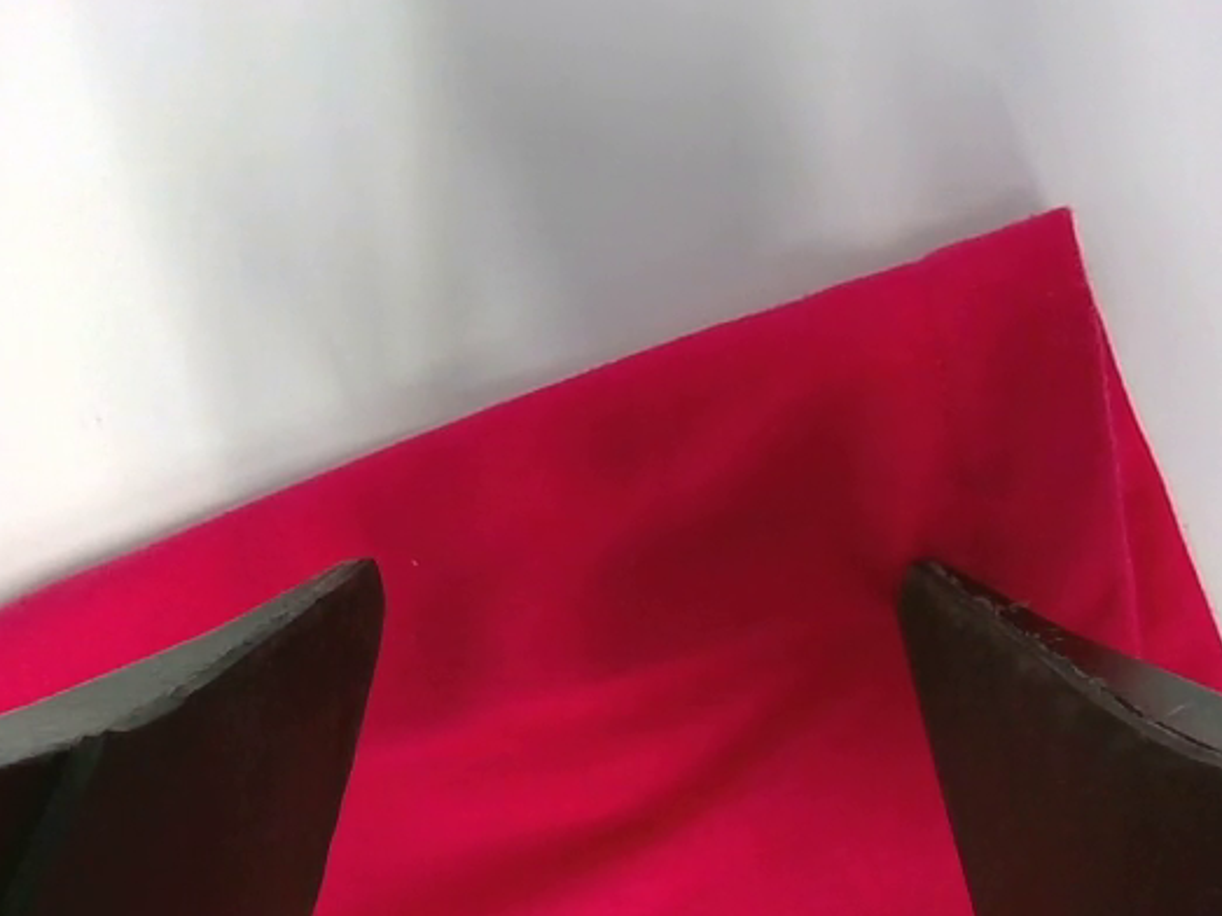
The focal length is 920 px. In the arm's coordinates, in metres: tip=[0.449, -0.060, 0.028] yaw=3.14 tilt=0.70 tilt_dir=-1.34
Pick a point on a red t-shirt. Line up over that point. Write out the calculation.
Red t-shirt: pixel (706, 613)
Spot straight below the gripper: (649, 565)
Offset right in the image ~ 0.010 m
Offset up in the image ~ -0.009 m
Image right, in the arm's axes = (cos(yaw), sin(yaw)) = (cos(3.14), sin(3.14)) = (-1.000, 0.002)
Image up, in the arm's axes = (-sin(yaw), cos(yaw)) = (-0.002, -1.000)
Move = offset right * image right + offset up * image up = 0.010 * (-1.000, 0.002) + (-0.009) * (-0.002, -1.000) = (-0.010, 0.009) m
Target = tip + move = (0.449, -0.060) + (-0.010, 0.009) = (0.439, -0.051) m
Distance to move = sqrt((-0.010)**2 + 0.009**2) = 0.013 m
Lined up to begin with (within 0.02 m)? 0.013 < 0.02, so yes
